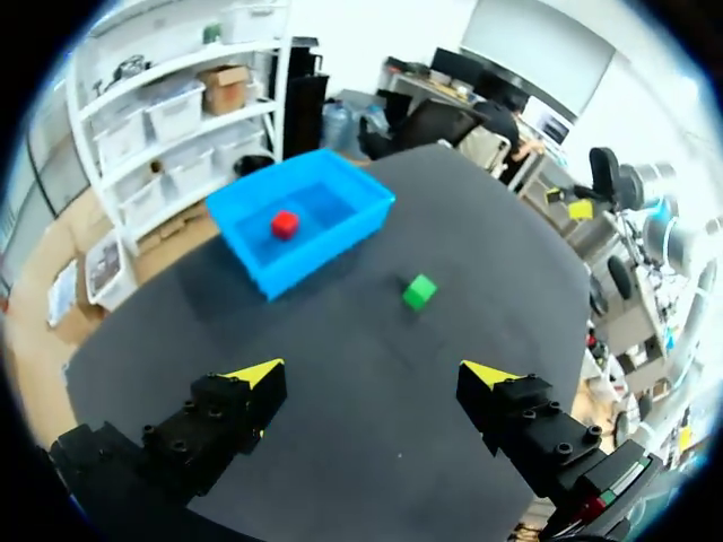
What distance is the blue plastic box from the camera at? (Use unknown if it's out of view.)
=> 30.0 cm.
